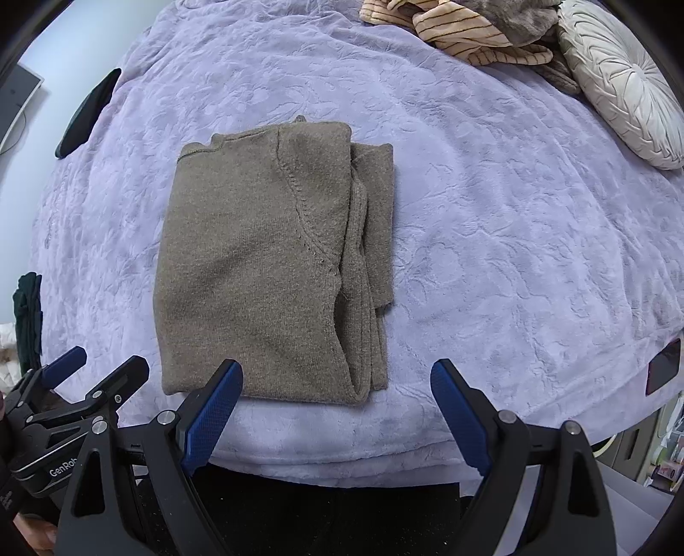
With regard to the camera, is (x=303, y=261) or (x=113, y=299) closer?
(x=303, y=261)

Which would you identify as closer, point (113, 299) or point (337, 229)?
point (337, 229)

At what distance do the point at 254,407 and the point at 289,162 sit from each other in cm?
22.6

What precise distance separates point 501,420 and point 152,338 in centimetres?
32.6

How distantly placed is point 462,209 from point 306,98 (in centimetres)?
24.2

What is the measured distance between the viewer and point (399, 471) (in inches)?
8.56

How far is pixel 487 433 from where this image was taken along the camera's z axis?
60mm

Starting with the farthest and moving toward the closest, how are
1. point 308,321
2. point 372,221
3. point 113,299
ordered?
point 113,299 → point 372,221 → point 308,321

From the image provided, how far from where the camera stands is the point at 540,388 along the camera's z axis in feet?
0.615

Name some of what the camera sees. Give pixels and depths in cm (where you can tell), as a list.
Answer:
- taupe knit sweater [265,273]: 19.7 cm
- lilac bedspread [491,239]: 21.8 cm
- round pleated cushion [619,81]

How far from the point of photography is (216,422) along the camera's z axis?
80 mm

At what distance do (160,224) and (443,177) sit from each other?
1.105ft

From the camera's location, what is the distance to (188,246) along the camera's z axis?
20.8 cm

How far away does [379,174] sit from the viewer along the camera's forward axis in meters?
0.210

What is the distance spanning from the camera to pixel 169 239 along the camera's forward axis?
0.213m

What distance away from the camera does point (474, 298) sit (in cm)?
21.1

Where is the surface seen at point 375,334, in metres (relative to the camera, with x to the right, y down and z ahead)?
(0.030, 0.033, 0.200)

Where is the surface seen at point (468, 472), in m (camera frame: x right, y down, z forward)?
(0.146, 0.200, 0.211)
